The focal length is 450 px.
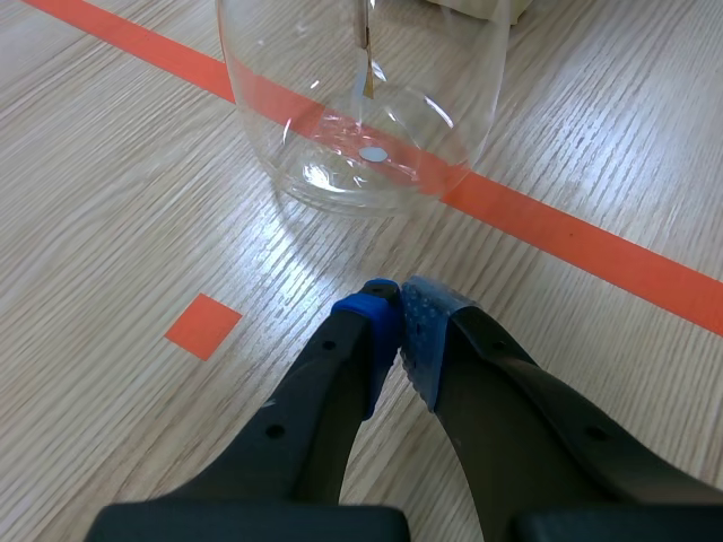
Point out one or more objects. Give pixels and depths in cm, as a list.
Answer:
- electroscope flask (362, 102): 20.5 cm

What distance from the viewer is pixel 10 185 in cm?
19.8

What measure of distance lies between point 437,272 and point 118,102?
18.3cm

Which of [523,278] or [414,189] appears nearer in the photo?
[523,278]

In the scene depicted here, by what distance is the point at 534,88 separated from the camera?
0.659ft

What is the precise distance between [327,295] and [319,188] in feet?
0.162

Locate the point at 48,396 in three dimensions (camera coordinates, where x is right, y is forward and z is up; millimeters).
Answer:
(-108, 150, -40)

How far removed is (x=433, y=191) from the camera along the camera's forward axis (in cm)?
17.7

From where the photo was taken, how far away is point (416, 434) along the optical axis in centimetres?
13.4

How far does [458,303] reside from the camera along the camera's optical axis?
106mm

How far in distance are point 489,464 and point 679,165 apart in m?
0.156

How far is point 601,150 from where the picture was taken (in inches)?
7.13

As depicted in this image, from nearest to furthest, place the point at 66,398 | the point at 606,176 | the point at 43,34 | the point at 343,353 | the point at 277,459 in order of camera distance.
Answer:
the point at 277,459, the point at 343,353, the point at 66,398, the point at 606,176, the point at 43,34

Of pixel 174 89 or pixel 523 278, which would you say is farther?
pixel 174 89

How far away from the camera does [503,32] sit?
22.2cm

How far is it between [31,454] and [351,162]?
0.506ft

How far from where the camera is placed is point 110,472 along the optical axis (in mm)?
136

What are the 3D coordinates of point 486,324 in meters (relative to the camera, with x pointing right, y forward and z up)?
(0.026, 0.097, -0.010)
